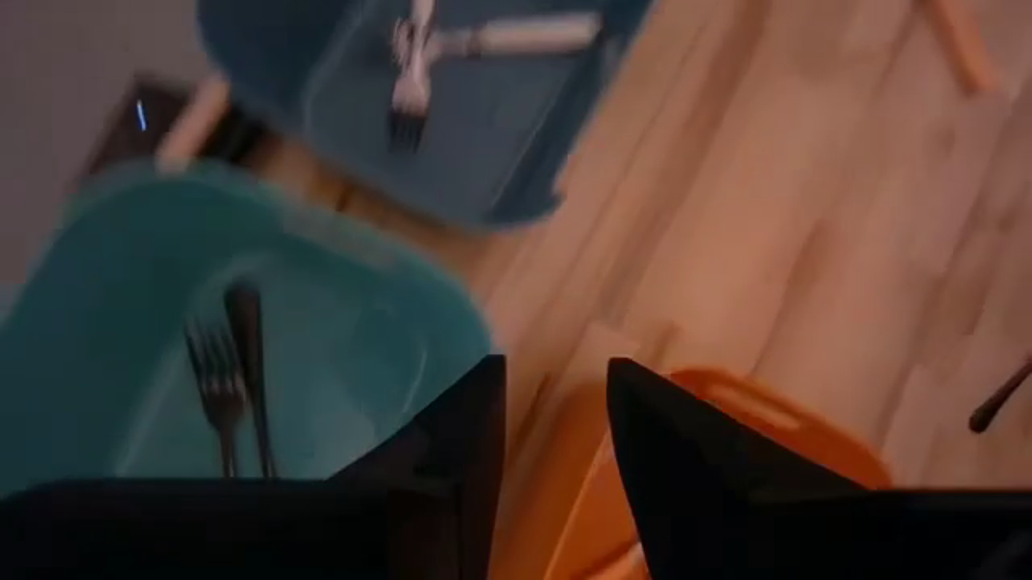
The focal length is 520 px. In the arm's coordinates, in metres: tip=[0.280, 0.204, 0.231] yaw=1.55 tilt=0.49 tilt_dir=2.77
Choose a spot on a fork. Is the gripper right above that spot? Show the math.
Fork: at (210, 345)
Going straight down, the gripper lands at: (469, 363)
Error right in the image ≈ -0.155 m
Error up in the image ≈ 0.011 m
Image right, in the arm's axes = (cos(yaw), sin(yaw)) = (cos(1.55), sin(1.55)) = (0.021, 1.000)
Image up, in the arm's axes = (-sin(yaw), cos(yaw)) = (-1.000, 0.021)
Move = error right * image right + error up * image up = -0.155 * (0.021, 1.000) + 0.011 * (-1.000, 0.021) = (-0.014, -0.155) m
Goal = tip + move = (0.280, 0.204) + (-0.014, -0.155) = (0.266, 0.049) m
Length of the move = sqrt((-0.014)^2 + (-0.155)^2) = 0.156 m
Lined up (within 0.02 m)? 0.156 >= 0.02, so no
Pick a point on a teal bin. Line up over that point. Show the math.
Teal bin: at (378, 339)
Going straight down, the gripper lands at: (469, 363)
Error right in the image ≈ -0.059 m
Error up in the image ≈ 0.016 m
Image right, in the arm's axes = (cos(yaw), sin(yaw)) = (cos(1.55), sin(1.55)) = (0.021, 1.000)
Image up, in the arm's axes = (-sin(yaw), cos(yaw)) = (-1.000, 0.021)
Move = error right * image right + error up * image up = -0.059 * (0.021, 1.000) + 0.016 * (-1.000, 0.021) = (-0.017, -0.059) m
Goal = tip + move = (0.280, 0.204) + (-0.017, -0.059) = (0.263, 0.145) m
Length of the move = sqrt((-0.017)^2 + (-0.059)^2) = 0.061 m
Already lined up (within 0.02 m)? 0.061 >= 0.02, so no
